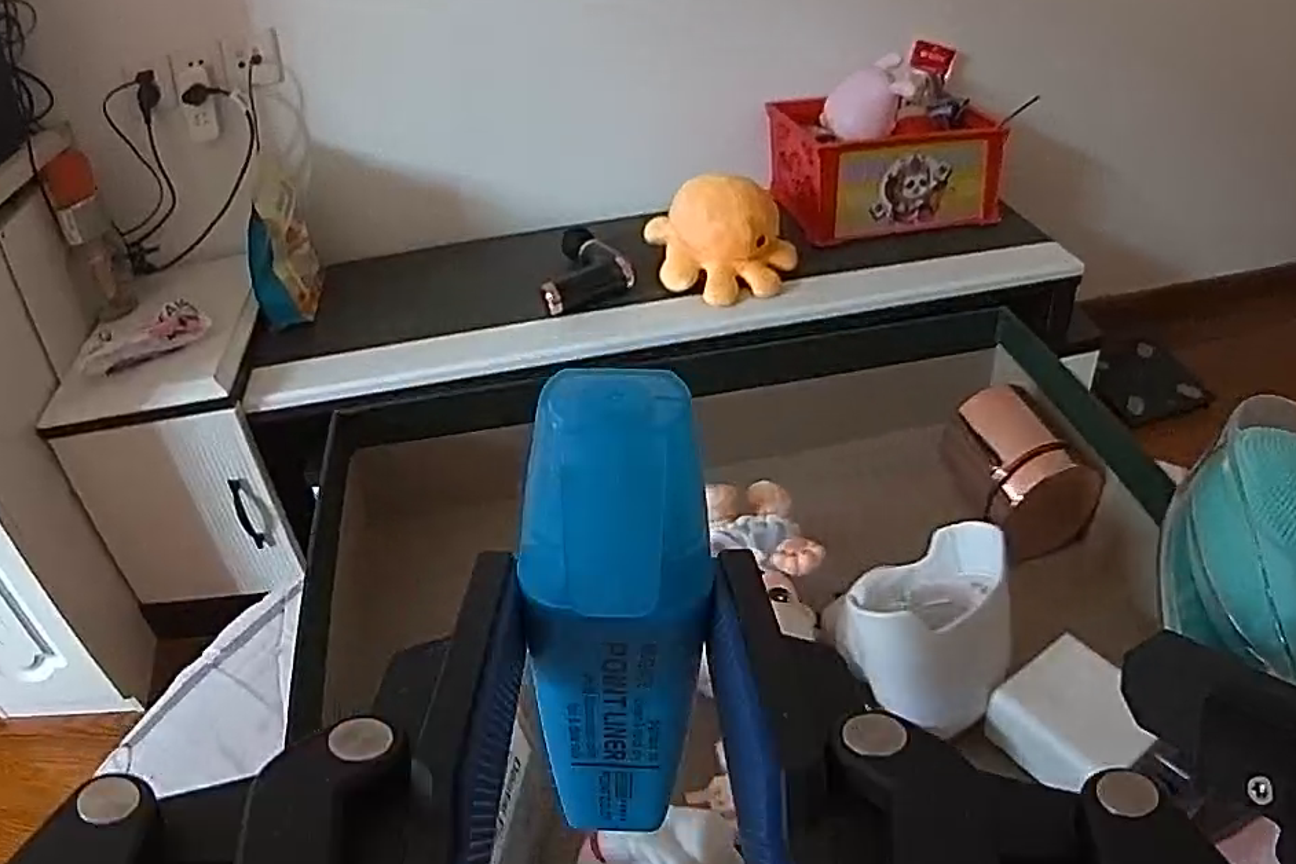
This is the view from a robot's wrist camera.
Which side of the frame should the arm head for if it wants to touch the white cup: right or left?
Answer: right
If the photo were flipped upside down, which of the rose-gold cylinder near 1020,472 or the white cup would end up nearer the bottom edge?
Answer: the rose-gold cylinder
